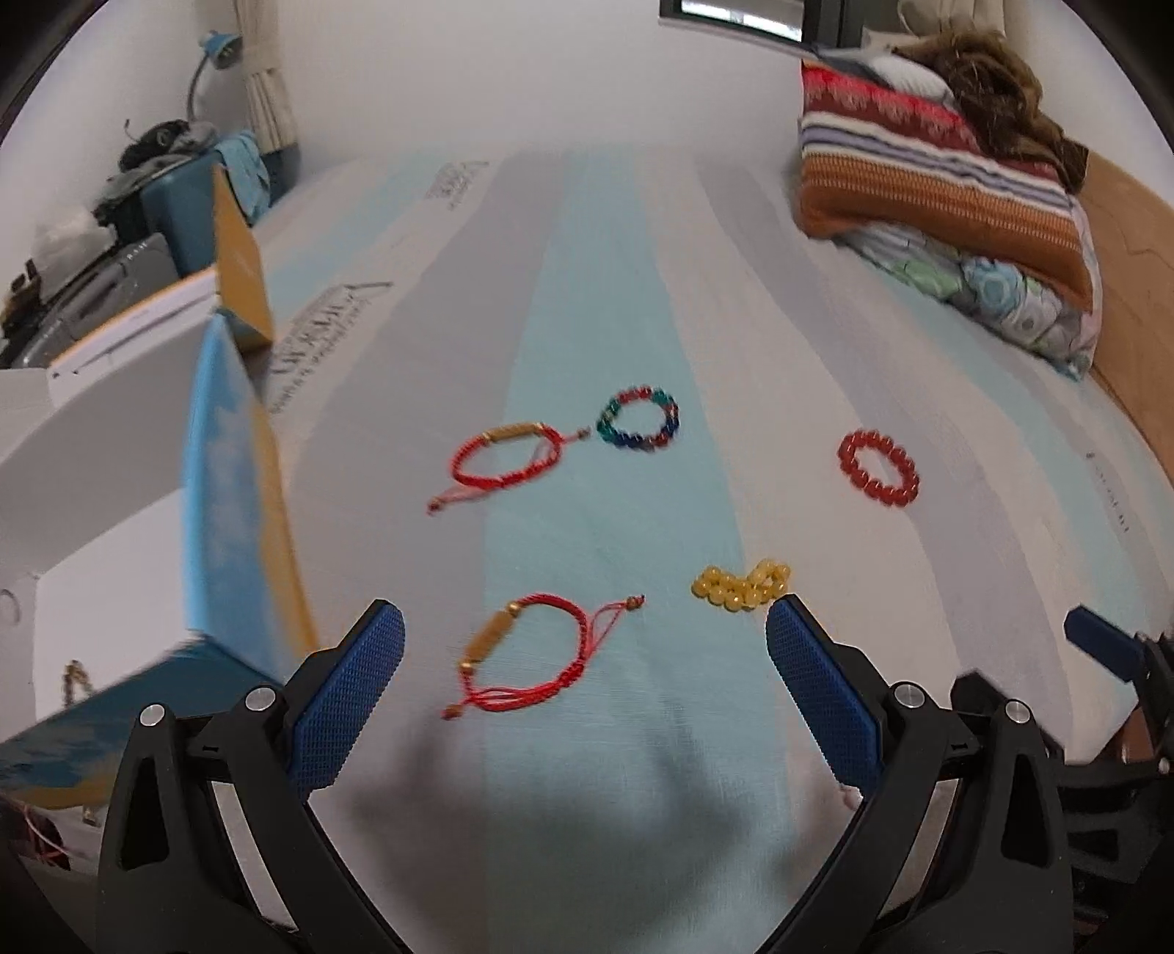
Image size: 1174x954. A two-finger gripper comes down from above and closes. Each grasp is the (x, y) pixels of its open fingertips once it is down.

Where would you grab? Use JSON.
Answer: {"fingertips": [[839, 433], [918, 506]]}

